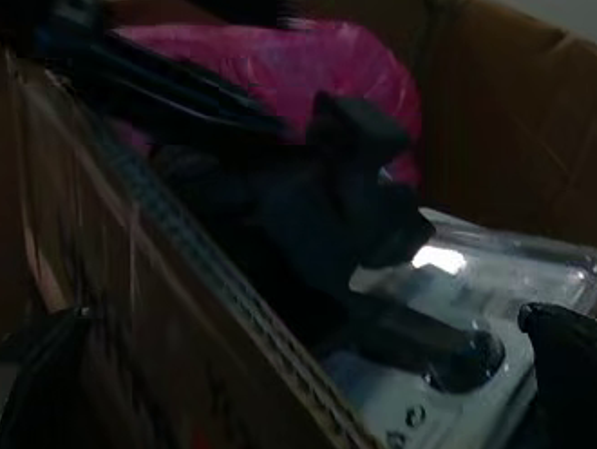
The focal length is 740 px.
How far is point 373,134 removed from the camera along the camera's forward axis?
246 millimetres

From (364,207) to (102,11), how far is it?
10.9 cm

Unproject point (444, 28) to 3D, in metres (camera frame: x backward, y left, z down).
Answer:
(-0.468, -0.091, -0.124)

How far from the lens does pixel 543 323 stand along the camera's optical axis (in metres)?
0.106

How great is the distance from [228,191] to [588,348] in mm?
163

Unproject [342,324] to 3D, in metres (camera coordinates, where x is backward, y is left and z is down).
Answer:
(-0.262, -0.015, 0.036)

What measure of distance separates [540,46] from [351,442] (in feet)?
1.182

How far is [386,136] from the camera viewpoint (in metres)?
0.249

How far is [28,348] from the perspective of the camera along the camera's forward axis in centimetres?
9.0

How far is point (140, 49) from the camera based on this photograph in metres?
0.229

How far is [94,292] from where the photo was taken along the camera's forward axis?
23.1cm

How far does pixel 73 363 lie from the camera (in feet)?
0.325

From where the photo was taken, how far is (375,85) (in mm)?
375

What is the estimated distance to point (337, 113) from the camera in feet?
0.802

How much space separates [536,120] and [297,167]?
0.744 ft

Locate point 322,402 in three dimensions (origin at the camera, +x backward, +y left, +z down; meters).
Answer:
(-0.125, -0.004, 0.031)
